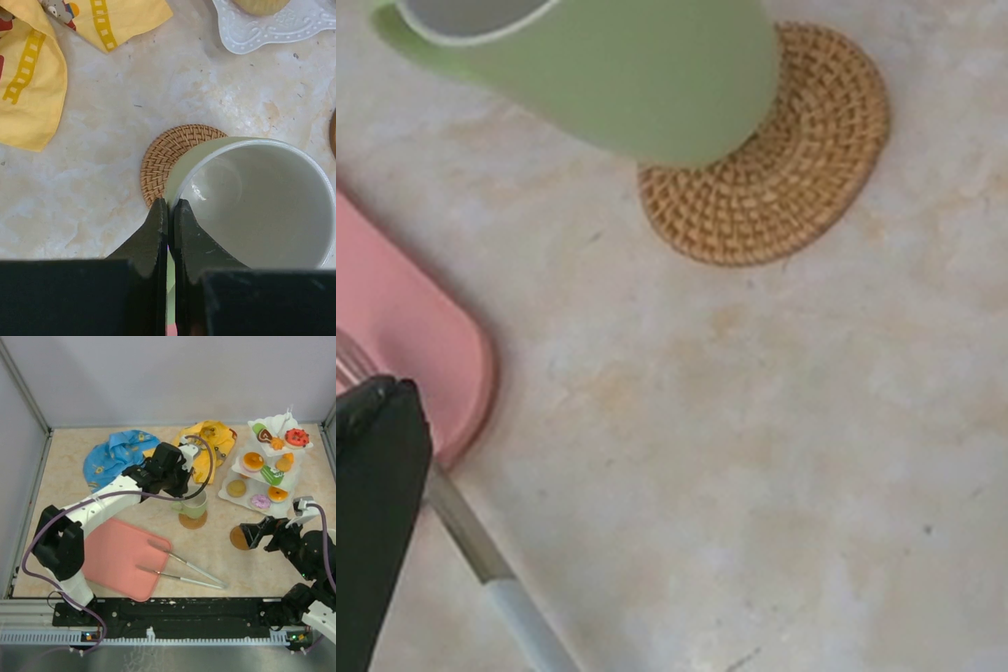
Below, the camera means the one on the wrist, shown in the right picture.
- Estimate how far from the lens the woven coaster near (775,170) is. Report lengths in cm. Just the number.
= 41.3
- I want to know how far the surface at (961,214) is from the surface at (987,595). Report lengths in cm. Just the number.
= 12.2
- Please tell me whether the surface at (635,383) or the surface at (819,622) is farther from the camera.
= surface at (635,383)
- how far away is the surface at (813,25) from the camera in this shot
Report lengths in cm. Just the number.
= 42.7
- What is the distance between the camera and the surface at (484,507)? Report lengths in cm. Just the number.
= 43.5
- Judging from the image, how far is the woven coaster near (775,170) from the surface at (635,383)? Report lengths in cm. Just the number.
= 9.0
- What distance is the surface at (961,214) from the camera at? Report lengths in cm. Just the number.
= 37.5
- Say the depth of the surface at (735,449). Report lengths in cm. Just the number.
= 39.0
